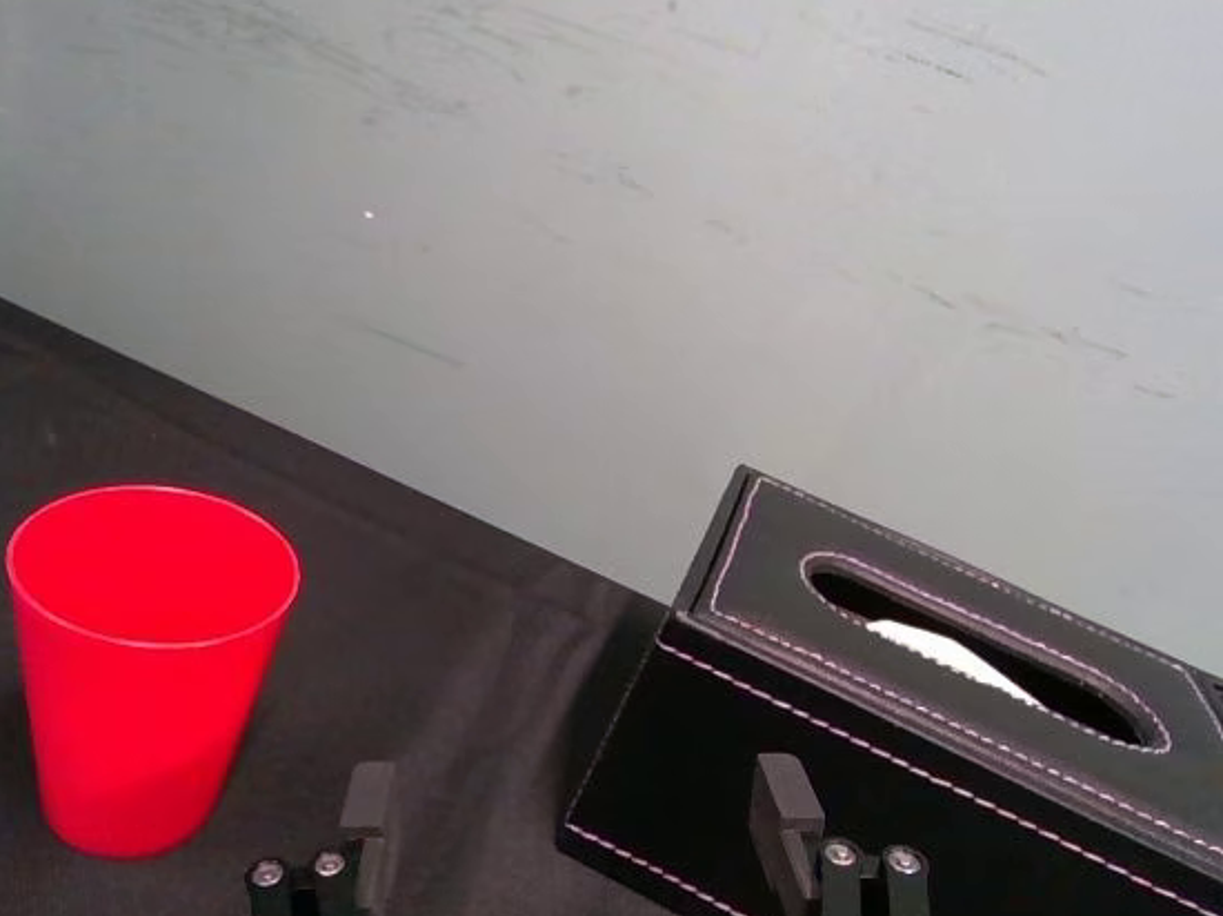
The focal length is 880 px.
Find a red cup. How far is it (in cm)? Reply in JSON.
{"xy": [152, 663], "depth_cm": 18.1}
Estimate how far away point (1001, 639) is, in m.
0.279
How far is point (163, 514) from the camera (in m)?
0.232
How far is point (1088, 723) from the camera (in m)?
0.269
